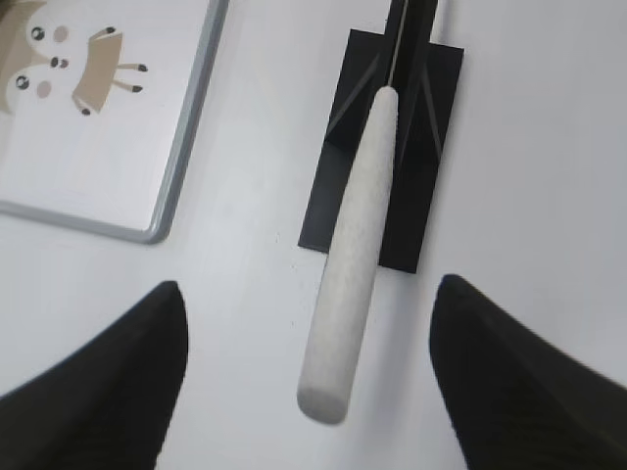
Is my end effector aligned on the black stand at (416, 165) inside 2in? Nope.
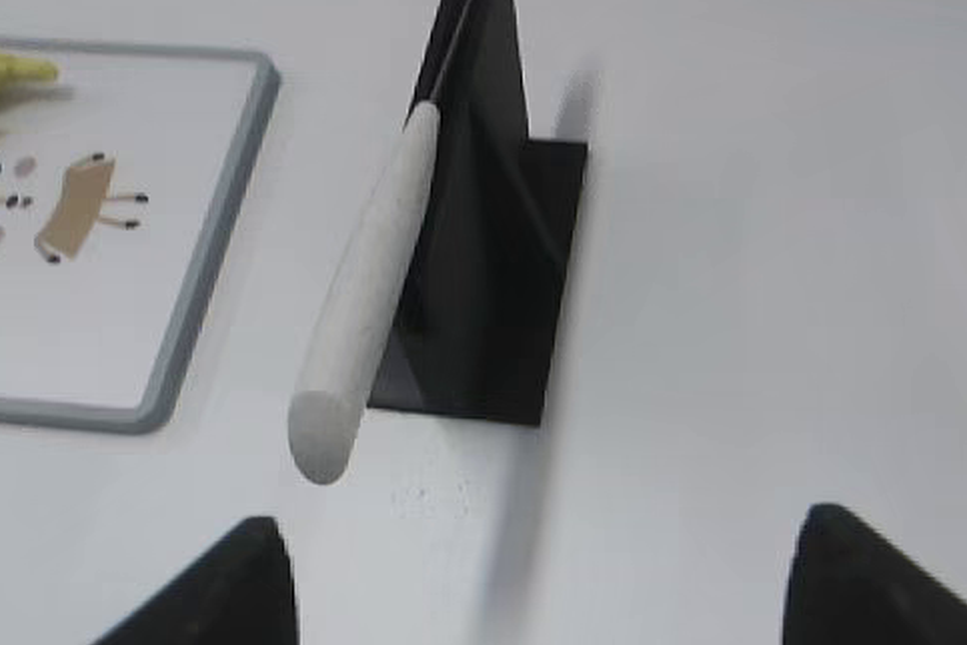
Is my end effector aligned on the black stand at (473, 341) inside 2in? Nope.
